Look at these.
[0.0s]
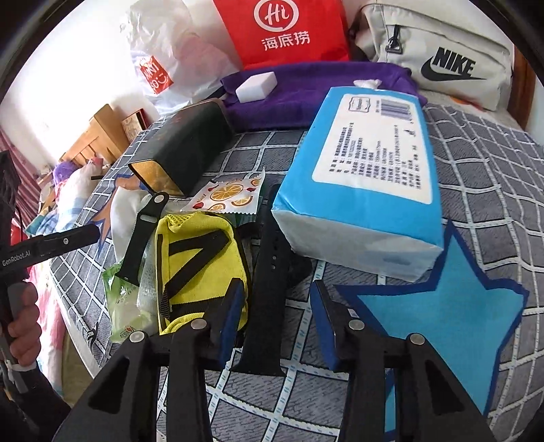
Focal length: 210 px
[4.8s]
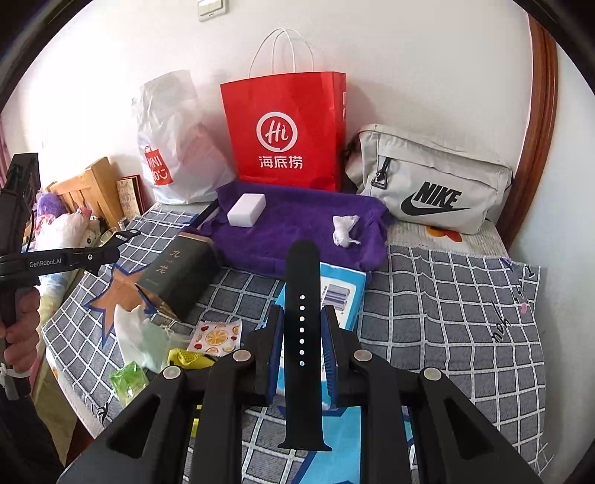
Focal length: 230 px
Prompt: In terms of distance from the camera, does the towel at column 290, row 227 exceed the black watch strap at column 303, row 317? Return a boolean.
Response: true

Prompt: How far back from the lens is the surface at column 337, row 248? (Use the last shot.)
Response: approx. 0.373 m

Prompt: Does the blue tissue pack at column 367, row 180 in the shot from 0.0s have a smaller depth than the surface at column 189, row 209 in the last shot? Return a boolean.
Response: true

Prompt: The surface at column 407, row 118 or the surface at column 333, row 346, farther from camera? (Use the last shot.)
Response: the surface at column 407, row 118

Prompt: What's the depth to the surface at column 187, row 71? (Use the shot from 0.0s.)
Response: approx. 0.309 m

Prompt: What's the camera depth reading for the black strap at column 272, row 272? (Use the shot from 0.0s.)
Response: approx. 0.122 m

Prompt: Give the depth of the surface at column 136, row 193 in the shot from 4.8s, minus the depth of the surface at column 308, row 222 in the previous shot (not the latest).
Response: 0.632 m

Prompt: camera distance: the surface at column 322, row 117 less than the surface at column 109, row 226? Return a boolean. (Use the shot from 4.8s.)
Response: true

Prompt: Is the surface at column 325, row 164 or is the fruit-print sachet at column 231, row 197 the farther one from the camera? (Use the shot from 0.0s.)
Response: the fruit-print sachet at column 231, row 197

